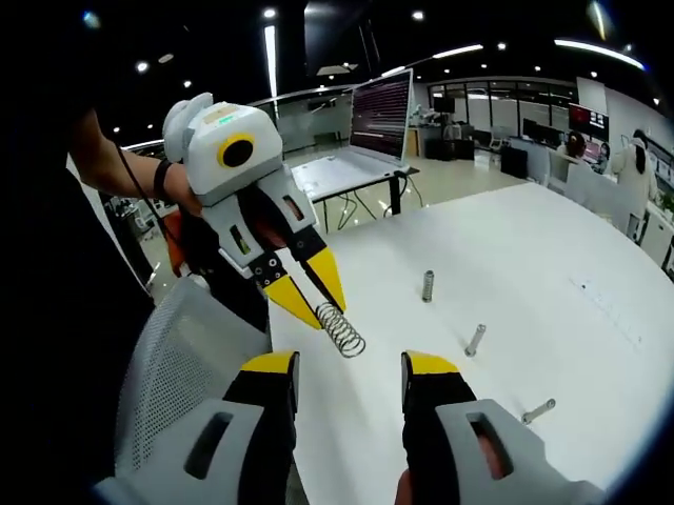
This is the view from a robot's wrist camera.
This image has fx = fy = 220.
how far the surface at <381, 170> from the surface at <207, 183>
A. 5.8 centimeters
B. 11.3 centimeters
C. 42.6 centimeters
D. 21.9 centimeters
C. 42.6 centimeters
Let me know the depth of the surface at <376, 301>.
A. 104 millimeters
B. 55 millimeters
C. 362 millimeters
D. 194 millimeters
C. 362 millimeters
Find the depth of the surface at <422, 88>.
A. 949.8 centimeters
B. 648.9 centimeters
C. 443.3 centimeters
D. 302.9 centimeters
C. 443.3 centimeters
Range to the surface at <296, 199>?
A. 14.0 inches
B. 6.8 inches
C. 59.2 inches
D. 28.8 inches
B. 6.8 inches
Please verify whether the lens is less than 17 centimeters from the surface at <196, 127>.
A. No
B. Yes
B. Yes
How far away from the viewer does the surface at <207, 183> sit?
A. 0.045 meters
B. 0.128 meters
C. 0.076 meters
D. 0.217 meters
B. 0.128 meters
